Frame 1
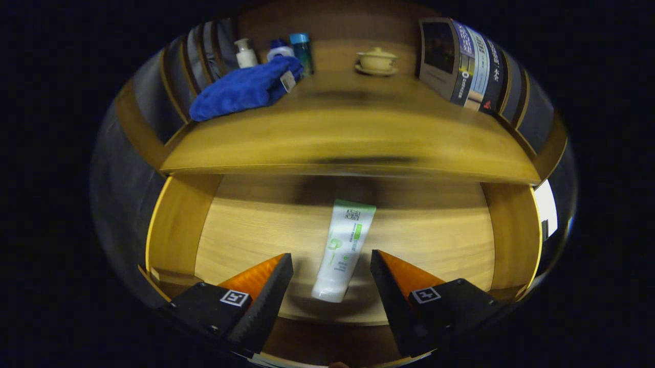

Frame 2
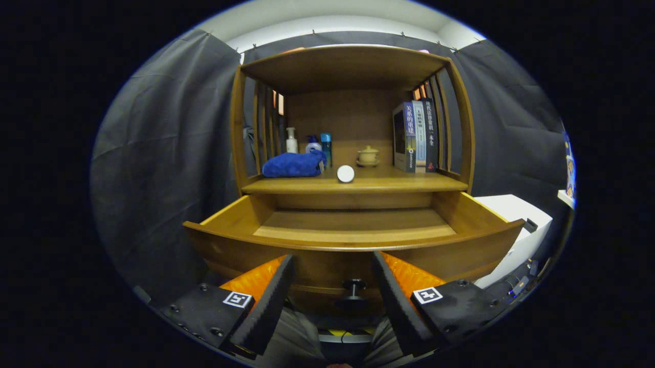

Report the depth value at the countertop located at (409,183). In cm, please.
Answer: 36.6 centimeters
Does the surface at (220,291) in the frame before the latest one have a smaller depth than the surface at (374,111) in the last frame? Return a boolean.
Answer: True
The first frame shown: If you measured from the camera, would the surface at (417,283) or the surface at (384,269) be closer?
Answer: The surface at (417,283)
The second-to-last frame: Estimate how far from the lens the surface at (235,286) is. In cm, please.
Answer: 6.9 centimeters
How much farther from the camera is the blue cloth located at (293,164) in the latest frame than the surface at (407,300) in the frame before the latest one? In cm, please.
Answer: 42.7 centimeters
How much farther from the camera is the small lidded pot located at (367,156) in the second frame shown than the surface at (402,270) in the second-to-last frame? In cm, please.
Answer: 51.7 centimeters
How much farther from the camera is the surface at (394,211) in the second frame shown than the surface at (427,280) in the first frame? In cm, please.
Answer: 42.7 centimeters
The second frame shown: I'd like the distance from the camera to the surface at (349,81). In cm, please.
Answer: 50.0 centimeters
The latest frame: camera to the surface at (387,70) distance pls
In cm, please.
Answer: 37.6 centimeters
